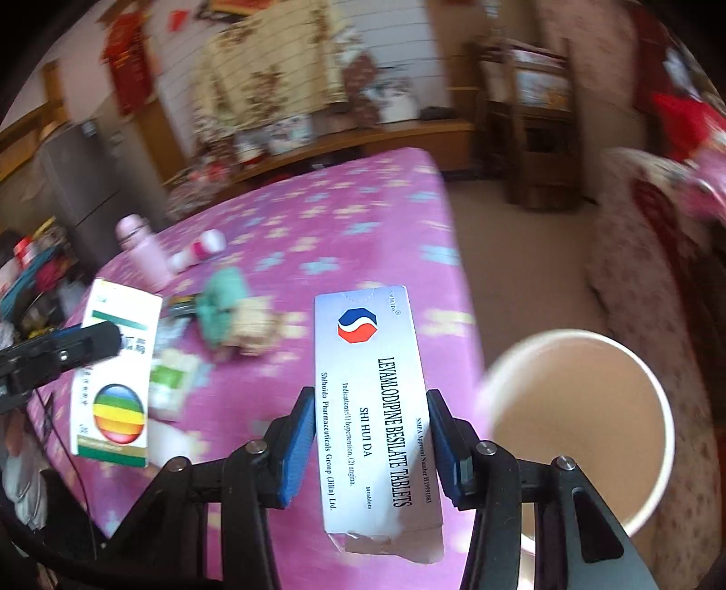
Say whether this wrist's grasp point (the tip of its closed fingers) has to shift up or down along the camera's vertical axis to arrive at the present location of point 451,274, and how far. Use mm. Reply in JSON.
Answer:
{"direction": "up", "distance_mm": 84}

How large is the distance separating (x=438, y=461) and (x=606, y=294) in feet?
2.86

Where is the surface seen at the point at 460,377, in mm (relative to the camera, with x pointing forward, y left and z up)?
(197, -69, -42)

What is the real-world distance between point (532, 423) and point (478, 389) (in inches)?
12.27

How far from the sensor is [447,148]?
3.741 feet

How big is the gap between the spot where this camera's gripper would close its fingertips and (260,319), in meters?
0.15

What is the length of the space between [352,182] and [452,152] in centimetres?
94.3

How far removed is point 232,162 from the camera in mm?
1264

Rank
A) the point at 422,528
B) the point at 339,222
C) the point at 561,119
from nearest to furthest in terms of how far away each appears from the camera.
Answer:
the point at 422,528, the point at 339,222, the point at 561,119

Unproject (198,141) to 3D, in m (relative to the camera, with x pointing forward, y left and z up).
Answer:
(1.163, 0.995, 1.049)

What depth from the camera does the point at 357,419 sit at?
0.09 m

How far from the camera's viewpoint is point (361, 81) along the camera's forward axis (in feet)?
3.21

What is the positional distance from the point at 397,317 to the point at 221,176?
1.60m

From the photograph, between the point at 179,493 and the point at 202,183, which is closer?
the point at 179,493

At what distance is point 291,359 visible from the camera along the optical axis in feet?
0.81

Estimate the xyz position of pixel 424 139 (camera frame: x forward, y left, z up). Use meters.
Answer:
(1.120, -0.272, 0.872)

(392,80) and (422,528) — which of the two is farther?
(392,80)

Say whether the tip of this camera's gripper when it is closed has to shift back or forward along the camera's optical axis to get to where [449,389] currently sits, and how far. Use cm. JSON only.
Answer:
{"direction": "forward", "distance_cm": 6.3}

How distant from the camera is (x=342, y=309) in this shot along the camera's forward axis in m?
0.13

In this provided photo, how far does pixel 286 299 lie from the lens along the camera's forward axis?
0.31 meters

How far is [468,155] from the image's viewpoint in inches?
45.33

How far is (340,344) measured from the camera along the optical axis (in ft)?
0.38

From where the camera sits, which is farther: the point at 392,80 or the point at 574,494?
the point at 392,80

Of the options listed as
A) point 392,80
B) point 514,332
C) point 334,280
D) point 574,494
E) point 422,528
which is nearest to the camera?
point 574,494

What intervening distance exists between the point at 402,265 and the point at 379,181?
0.29 m

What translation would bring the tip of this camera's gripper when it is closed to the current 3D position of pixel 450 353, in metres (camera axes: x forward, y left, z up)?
(0.083, -0.064, 0.010)

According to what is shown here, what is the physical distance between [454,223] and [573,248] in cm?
53.2
